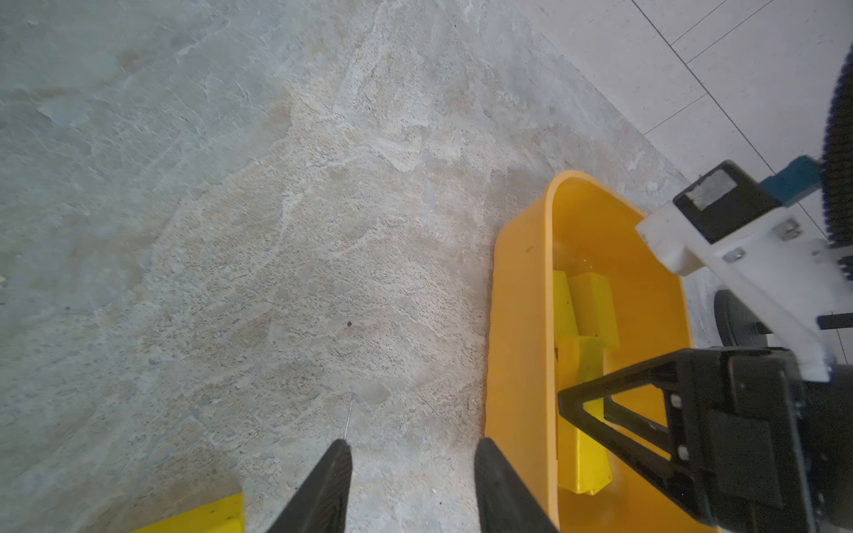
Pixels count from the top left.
As viewed by the camera, the gripper fingers sit, relative to the matte yellow block at pixel (x=564, y=309), on the left.
Looking at the gripper, you'd find the orange-yellow tub at pixel (x=573, y=234) off to the right in this shot.
